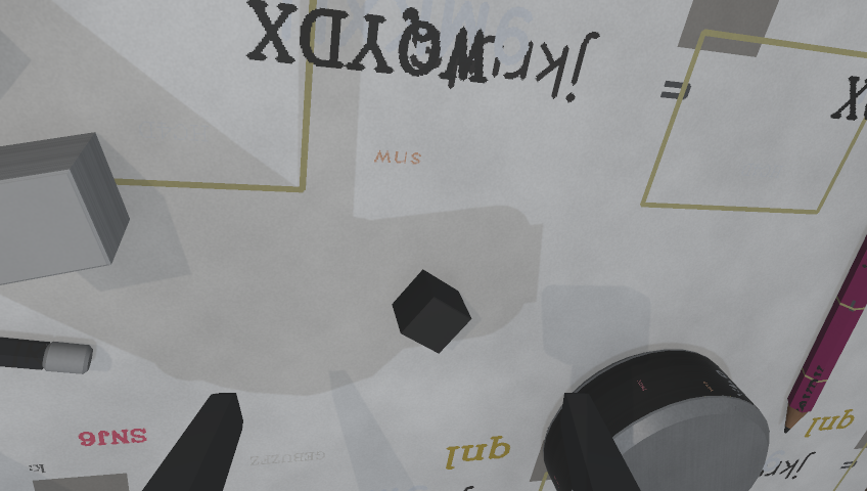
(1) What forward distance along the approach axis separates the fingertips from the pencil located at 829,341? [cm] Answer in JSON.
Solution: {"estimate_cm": 9.8}
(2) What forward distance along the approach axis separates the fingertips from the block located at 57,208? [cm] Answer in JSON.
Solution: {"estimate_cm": 1.8}
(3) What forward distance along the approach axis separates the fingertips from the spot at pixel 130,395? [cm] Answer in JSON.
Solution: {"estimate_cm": 3.9}
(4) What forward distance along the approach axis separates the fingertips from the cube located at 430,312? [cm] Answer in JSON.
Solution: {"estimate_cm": 4.7}
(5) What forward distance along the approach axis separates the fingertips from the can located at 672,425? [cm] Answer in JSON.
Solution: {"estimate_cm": 4.8}
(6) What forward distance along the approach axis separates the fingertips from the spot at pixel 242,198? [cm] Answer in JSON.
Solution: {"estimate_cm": 5.1}
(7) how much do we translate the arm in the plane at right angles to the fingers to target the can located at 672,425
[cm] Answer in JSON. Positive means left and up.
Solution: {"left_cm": -9.1, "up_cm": -5.9}
